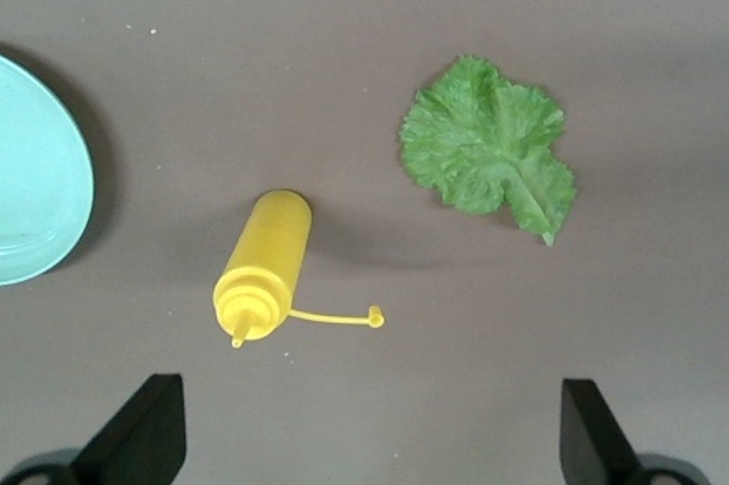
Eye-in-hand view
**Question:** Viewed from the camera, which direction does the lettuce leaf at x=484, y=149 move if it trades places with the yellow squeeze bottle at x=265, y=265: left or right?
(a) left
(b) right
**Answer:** a

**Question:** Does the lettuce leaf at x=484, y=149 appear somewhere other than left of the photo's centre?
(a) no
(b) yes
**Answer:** b

